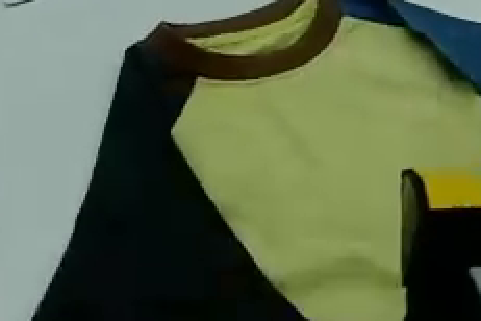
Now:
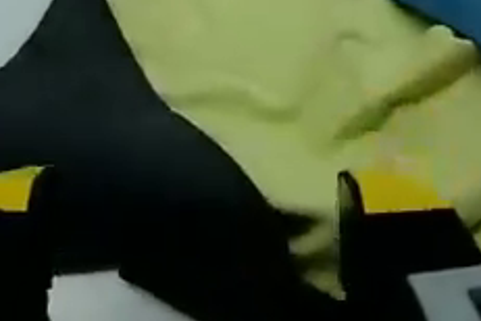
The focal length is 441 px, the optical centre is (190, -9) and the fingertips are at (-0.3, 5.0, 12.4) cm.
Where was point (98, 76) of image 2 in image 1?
[187, 255]
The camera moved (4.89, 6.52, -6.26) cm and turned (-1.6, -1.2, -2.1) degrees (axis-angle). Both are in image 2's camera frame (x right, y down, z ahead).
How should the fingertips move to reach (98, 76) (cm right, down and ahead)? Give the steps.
In image 1: (187, 255)
Lens distortion: too large to triangulate
Estimated depth ≈ 22.3 cm
Right of the camera ≈ -4.8 cm
Down from the camera ≈ 4.4 cm
Offset = (right, down, depth) − fingertips = (-4.8, 4.4, 22.3) − (-0.3, 5.0, 12.4) = (-4.5, -0.6, 9.9) cm
Between the fingers? no
